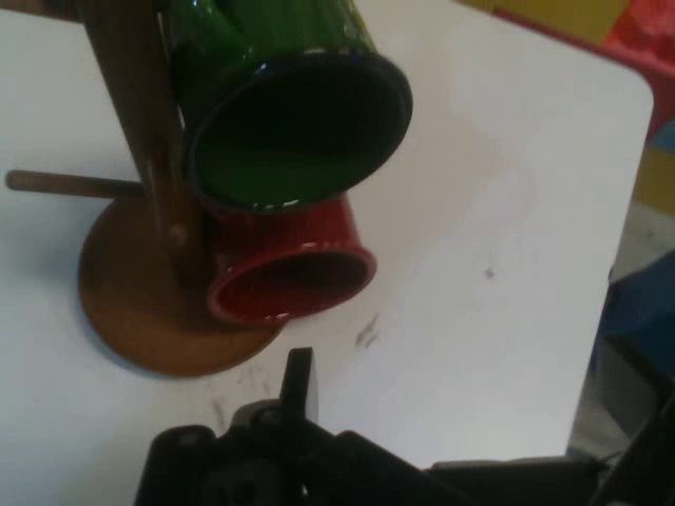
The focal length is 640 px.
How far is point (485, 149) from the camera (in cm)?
51.1
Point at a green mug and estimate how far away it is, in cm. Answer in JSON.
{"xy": [293, 108], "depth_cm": 28.7}
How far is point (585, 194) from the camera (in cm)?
50.6
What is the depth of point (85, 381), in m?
0.408
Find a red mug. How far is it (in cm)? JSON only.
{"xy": [291, 264], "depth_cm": 42.2}
